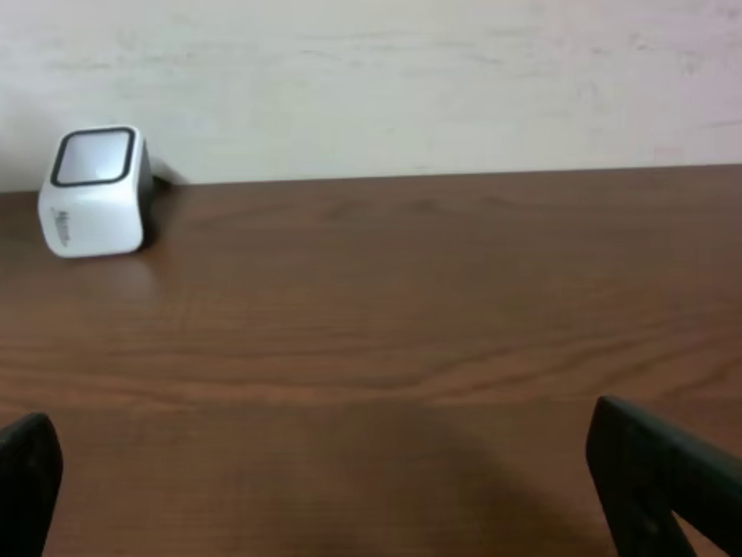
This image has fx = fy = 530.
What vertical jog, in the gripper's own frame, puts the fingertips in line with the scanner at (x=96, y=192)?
6.5 centimetres down
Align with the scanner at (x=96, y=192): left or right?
Left
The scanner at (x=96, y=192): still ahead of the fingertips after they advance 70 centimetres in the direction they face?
No
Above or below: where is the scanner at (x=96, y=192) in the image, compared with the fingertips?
Above
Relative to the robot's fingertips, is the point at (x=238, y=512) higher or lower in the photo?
Lower
